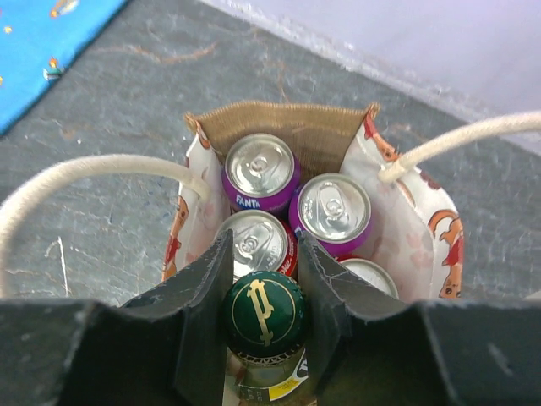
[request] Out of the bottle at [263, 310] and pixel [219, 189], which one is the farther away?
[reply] pixel [219, 189]
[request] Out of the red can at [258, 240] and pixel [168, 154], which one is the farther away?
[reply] pixel [168, 154]
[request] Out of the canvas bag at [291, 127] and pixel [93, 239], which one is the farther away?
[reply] pixel [93, 239]
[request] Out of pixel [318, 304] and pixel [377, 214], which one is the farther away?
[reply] pixel [377, 214]
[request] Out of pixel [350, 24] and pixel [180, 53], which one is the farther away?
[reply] pixel [180, 53]
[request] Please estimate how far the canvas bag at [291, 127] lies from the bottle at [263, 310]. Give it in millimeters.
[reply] 179
